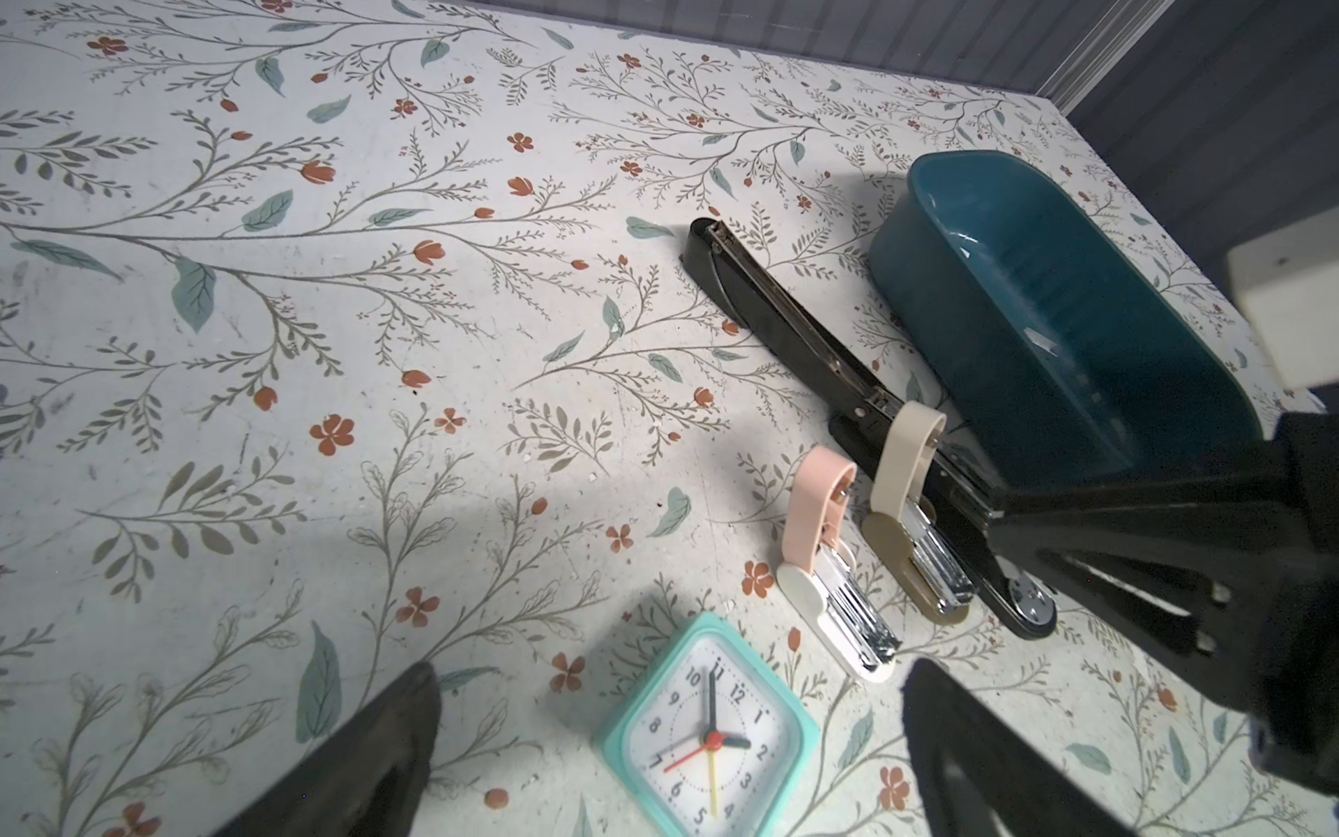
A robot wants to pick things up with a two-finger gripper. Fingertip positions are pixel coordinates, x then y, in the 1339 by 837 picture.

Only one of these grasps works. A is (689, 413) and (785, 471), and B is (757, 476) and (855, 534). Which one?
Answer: B

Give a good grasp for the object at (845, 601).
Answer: [[765, 562], [867, 474]]

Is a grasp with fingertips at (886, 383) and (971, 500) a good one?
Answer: No

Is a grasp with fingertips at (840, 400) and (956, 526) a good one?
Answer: Yes

